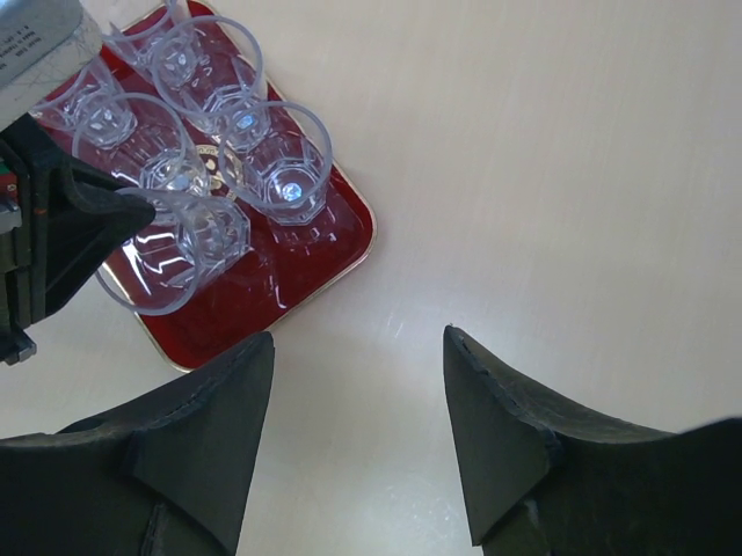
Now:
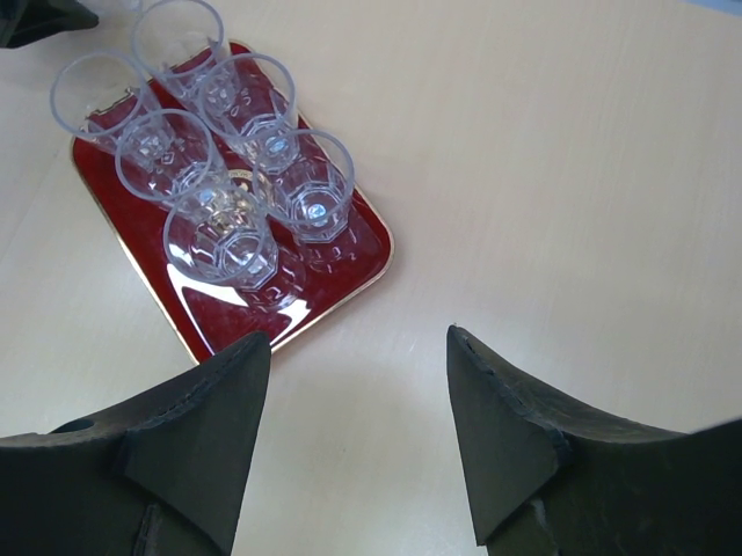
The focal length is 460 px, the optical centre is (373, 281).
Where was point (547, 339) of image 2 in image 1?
[536, 320]
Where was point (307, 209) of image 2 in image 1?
[281, 188]
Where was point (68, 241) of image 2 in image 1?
hidden
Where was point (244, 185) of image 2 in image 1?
[210, 163]
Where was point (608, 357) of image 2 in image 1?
[597, 336]
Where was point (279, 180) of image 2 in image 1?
[250, 157]
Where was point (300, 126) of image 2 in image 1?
[270, 98]
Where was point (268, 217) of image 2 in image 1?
[238, 200]
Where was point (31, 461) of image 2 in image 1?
on the gripper
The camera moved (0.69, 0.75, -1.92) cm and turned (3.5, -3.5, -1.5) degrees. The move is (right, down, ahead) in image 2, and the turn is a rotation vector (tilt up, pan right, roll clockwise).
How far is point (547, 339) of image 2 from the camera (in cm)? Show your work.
In image 1: (536, 320)
Lens distortion: small
Corrected for the turn = (536, 320) rotated by (-3.5, 3.5, 1.5) degrees = (568, 355)
Shift in x = 568 − 547 = 21 px
Pixels from centre = 568 − 373 = 195 px
Depth = (focal length × move right − pixels from centre × move ahead) / shift = (460 × 0.69 − 195 × (-1.92)) / 21 = (317.4 − (-374.4)) / 21 = 691.8 / 21 = 32.9 cm
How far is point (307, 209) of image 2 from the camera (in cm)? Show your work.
In image 1: (281, 188)
Lens distortion: small
Corrected for the turn = (281, 188) rotated by (-3.5, 3.5, 1.5) degrees = (313, 216)
Shift in y = 216 − 209 = 7 px, too small to triangulate
Estimated depth ≈ 34.6 cm
